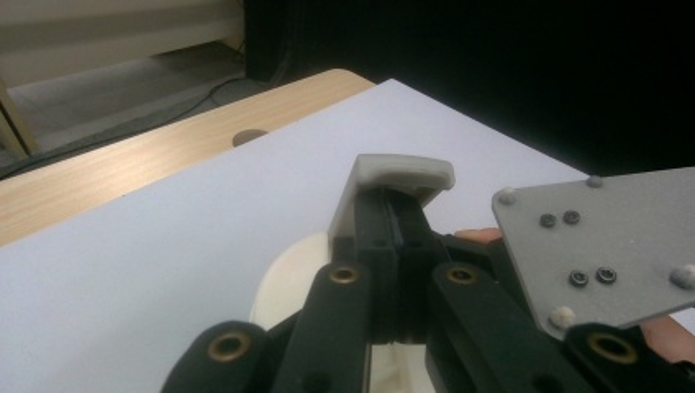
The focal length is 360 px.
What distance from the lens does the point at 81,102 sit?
149.9 centimetres

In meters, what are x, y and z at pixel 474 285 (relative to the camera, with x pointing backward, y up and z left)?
(-0.069, -0.017, -0.025)

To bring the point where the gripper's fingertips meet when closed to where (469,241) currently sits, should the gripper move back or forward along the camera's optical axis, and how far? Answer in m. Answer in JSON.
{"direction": "forward", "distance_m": 0.059}

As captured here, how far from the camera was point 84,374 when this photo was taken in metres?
0.20

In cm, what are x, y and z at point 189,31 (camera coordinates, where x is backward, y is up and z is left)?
(-153.3, 71.6, 68.7)

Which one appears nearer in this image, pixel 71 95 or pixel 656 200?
pixel 656 200

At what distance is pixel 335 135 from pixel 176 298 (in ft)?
0.81

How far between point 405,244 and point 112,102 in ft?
6.01

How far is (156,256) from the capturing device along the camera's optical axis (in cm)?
26.7

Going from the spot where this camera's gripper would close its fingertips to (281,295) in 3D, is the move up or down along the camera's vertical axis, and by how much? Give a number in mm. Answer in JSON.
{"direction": "down", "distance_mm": 28}

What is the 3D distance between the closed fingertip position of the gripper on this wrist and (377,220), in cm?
2.0

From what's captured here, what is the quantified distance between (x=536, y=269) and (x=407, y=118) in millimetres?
392

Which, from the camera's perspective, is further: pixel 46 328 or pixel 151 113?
pixel 151 113

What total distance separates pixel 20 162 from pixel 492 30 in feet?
4.92

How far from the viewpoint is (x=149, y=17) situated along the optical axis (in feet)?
4.49

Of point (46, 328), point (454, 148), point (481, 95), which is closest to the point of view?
point (46, 328)

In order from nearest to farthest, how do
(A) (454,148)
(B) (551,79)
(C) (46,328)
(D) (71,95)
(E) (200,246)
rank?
(C) (46,328) → (E) (200,246) → (A) (454,148) → (B) (551,79) → (D) (71,95)

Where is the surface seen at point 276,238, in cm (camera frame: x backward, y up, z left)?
(-29.6, -3.4, 5.9)

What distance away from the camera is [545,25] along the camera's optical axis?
0.60 metres

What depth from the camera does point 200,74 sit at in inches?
71.34

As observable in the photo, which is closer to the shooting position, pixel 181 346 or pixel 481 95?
pixel 181 346

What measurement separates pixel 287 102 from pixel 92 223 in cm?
29.3

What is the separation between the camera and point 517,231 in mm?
110

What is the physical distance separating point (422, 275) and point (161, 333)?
21.2cm

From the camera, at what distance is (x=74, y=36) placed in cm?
121.3

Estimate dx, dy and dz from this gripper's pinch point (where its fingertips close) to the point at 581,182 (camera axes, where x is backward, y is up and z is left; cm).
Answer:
(-0.5, 1.2, -6.9)

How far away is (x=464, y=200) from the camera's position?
1.216 feet
